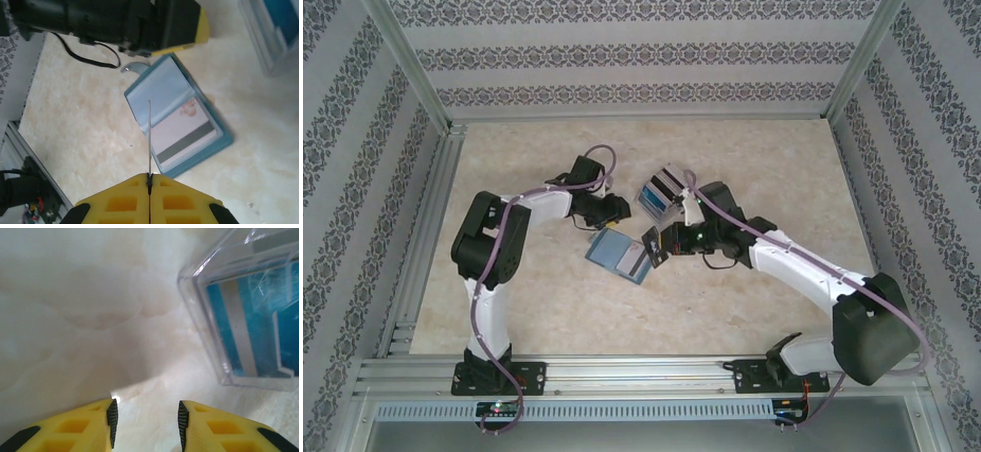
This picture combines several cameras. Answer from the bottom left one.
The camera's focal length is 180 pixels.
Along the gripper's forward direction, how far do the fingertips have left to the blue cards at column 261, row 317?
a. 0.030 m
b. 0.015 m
a. 0.030 m
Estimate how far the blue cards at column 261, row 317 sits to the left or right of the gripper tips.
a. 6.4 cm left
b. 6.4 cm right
b. 6.4 cm right
